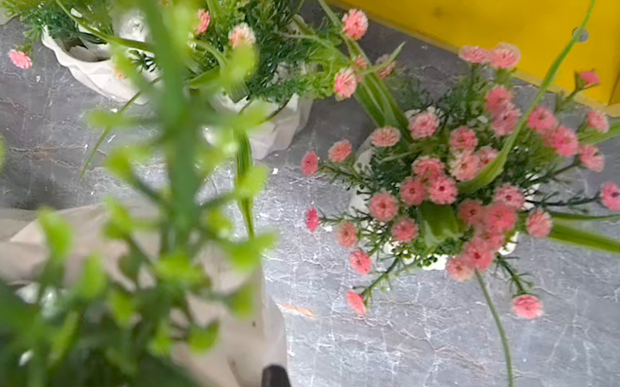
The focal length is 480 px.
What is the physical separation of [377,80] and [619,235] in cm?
24.0

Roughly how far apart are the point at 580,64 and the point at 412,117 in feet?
0.660

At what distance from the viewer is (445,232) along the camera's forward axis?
0.646 ft

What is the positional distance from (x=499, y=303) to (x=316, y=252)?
0.122 metres

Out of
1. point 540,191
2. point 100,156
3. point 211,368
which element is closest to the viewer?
point 211,368

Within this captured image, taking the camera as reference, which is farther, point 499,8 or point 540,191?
point 499,8

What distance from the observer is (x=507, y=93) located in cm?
19.2

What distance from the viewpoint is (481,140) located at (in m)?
0.198

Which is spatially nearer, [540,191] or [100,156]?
[540,191]

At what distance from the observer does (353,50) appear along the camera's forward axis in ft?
0.624

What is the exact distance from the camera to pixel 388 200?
0.193 meters

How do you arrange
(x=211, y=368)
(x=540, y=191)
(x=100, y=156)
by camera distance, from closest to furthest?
(x=211, y=368) → (x=540, y=191) → (x=100, y=156)

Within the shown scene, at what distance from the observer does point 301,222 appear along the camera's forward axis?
1.156 ft

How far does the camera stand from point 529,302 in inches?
8.41

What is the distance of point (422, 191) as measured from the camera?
19.8cm

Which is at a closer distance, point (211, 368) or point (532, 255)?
point (211, 368)

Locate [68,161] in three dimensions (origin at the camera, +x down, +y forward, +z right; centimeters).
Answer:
(-2.3, 34.6, -19.0)

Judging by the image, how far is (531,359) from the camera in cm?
35.5

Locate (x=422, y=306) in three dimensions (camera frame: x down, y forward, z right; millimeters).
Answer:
(69, 354, 71)

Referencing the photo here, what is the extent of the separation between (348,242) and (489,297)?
176mm

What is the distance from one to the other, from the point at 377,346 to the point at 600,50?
23.5cm

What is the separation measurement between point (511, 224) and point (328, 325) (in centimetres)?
18.5

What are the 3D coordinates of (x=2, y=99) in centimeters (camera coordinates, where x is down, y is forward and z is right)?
(-7.1, 34.4, -25.0)
